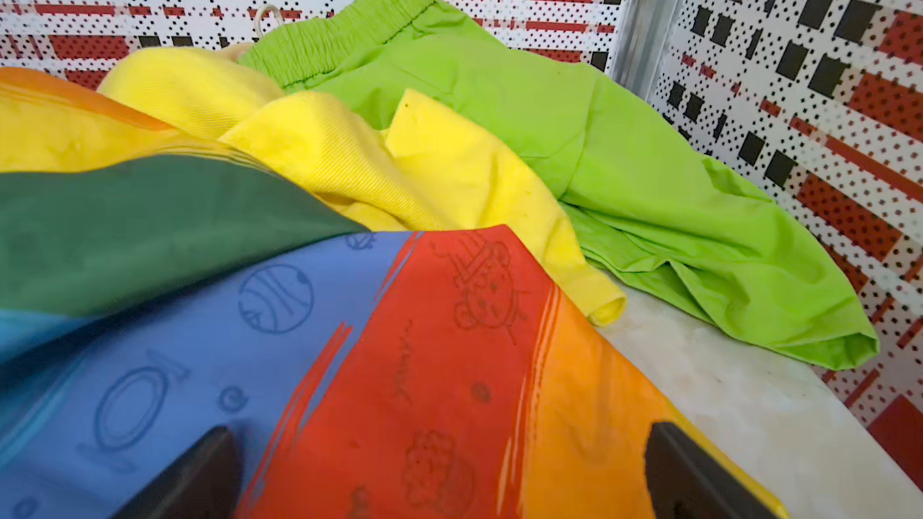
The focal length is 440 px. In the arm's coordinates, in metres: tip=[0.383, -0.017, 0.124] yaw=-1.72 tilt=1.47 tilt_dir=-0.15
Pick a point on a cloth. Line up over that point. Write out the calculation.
Cloth: pixel (689, 233)
Where the gripper would land: (438, 482)
Error right in the image ~ 0.177 m
Error up in the image ~ 0.191 m
Image right, in the arm's axes = (cos(yaw), sin(yaw)) = (cos(-1.72), sin(-1.72)) = (-0.149, -0.989)
Image up, in the arm's axes = (-sin(yaw), cos(yaw)) = (0.989, -0.149)
Move = error right * image right + error up * image up = 0.177 * (-0.149, -0.989) + 0.191 * (0.989, -0.149) = (0.163, -0.204) m
Goal = tip + move = (0.383, -0.017) + (0.163, -0.204) = (0.546, -0.221) m
Distance to move = sqrt(0.163**2 + (-0.204)**2) = 0.261 m
Lined up to begin with (within 0.02 m)? 0.261 >= 0.02, so no
